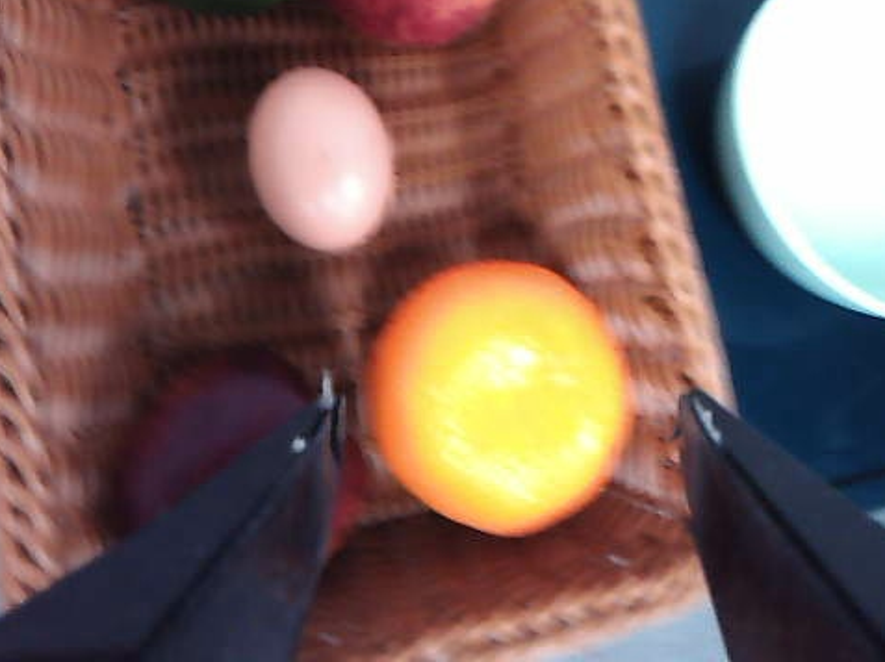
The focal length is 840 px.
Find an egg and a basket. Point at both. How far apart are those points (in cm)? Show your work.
Egg: pixel (320, 143), depth ≈ 25.5 cm
Basket: pixel (127, 253), depth ≈ 26.6 cm
Gap in the image plane ≈ 7.1 cm
Depth gap = 26.6 − 25.5 = 1.1 cm
Straight-line distance = √(gap in the image plane² + depth gap²) = √(7.1² + 1.1²) = 7.2 cm
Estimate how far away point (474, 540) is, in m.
0.265
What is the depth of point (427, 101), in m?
0.310
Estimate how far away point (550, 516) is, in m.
0.241
